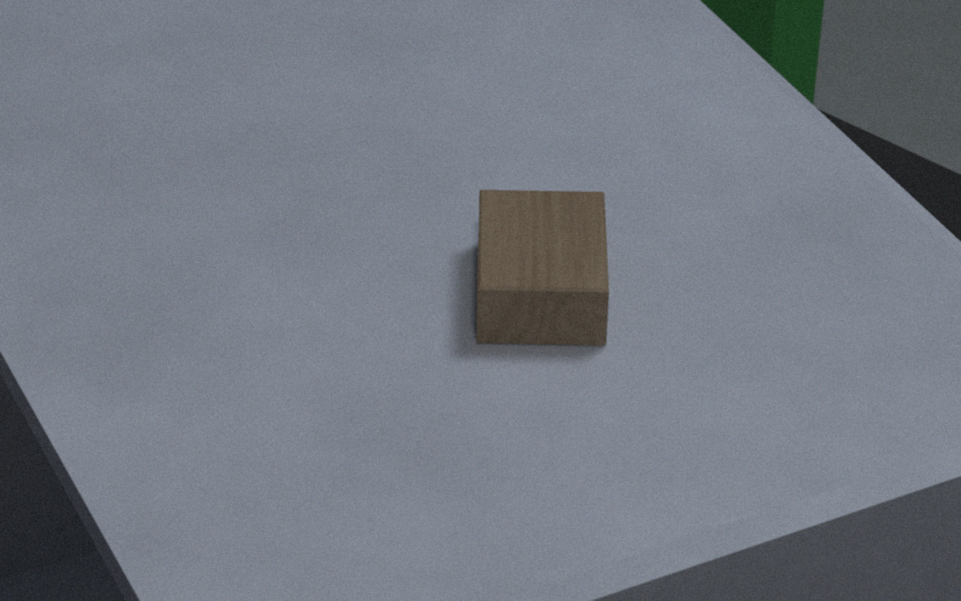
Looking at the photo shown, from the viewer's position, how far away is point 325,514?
63.2cm

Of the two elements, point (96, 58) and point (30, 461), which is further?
point (30, 461)

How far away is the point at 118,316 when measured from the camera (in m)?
0.69

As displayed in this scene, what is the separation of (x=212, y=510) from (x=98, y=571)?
342 mm

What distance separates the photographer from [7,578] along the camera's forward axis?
958 mm

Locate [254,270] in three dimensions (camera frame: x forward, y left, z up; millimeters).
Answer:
(710, 61, 8)

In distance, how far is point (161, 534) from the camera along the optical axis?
2.051ft

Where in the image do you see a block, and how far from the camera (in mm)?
(542, 267), 681 mm

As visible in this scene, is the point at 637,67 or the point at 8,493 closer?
the point at 637,67

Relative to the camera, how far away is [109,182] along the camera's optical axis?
742 mm

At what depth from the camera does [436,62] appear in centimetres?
79.5

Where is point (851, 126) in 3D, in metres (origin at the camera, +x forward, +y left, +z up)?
(1.227, -0.172, 0.081)

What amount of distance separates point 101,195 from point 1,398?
19.5 centimetres

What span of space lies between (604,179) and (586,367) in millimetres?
86

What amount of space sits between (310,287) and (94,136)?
97mm

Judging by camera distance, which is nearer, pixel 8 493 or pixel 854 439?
pixel 854 439

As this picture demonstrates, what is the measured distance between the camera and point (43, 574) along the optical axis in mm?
961

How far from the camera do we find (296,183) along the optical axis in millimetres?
743
